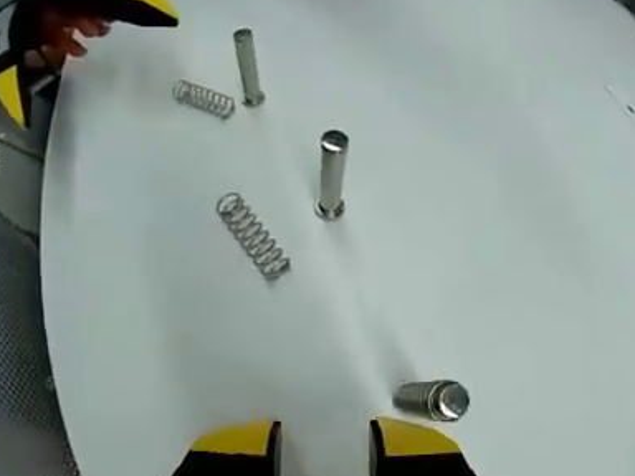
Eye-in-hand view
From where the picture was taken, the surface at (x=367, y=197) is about 19.7 centimetres away.
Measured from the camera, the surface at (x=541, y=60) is 28.9 centimetres away.
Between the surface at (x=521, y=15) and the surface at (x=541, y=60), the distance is 12.3 centimetres.
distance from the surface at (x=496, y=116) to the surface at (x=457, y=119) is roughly 4.0 centimetres
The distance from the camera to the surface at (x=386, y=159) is 21.0 centimetres.
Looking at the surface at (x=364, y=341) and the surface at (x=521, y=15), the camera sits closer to the surface at (x=364, y=341).
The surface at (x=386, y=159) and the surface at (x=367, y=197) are 3.2 centimetres apart.
